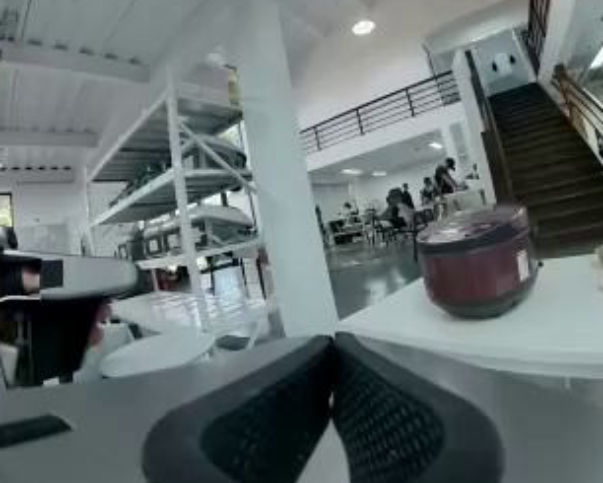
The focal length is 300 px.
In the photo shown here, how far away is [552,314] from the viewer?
1.686 ft

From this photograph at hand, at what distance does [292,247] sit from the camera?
1646 mm

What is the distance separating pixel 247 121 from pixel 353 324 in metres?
1.360

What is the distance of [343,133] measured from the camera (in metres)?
7.671

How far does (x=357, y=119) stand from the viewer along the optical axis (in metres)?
7.339

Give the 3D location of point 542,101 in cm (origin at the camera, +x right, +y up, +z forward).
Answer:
(433.3, 240.0, 393.7)

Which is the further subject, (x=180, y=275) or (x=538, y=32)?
(x=180, y=275)

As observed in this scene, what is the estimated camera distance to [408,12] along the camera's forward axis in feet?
19.538

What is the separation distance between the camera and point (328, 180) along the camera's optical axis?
8542 mm

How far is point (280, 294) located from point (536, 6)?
5685mm

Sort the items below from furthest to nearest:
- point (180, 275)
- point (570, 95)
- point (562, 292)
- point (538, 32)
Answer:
point (180, 275)
point (538, 32)
point (570, 95)
point (562, 292)

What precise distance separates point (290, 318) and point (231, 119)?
136.9 cm

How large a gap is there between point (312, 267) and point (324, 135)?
702.4 cm

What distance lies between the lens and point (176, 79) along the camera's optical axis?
253.2cm

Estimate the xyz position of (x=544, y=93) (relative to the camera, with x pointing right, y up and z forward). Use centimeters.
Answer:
(453.8, 264.0, 402.9)

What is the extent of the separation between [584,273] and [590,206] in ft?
9.195

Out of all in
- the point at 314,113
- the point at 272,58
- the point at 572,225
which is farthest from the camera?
the point at 314,113

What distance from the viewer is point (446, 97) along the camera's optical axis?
596.3 centimetres

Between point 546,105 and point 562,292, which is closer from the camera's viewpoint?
point 562,292

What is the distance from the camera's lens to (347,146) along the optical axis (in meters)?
7.591

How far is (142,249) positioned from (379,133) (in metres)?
6.440

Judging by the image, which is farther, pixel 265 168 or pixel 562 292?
pixel 265 168

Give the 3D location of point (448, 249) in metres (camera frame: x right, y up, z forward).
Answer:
(0.310, -0.024, 0.590)
